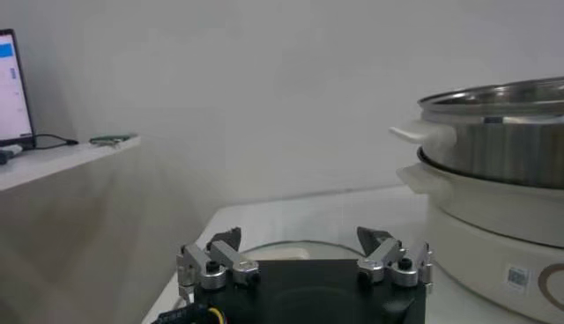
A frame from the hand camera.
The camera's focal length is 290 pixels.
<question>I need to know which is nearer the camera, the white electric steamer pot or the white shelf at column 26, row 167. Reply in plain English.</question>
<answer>Of the white electric steamer pot and the white shelf at column 26, row 167, the one in front from the camera's view is the white electric steamer pot.</answer>
